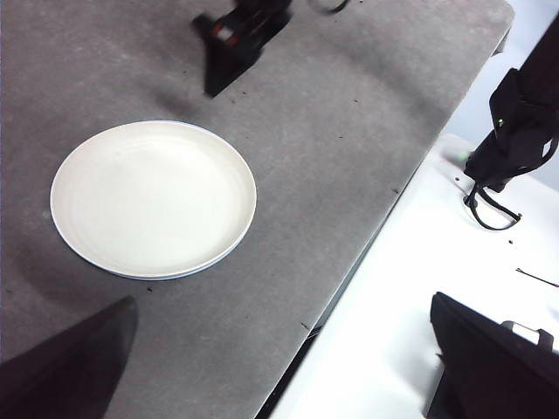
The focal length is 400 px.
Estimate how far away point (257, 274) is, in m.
0.42
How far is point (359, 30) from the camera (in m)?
0.69
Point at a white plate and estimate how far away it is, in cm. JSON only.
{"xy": [152, 199], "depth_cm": 43.9}
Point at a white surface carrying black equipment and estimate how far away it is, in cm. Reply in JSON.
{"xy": [511, 132], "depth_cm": 45.0}
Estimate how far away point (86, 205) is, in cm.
42.0
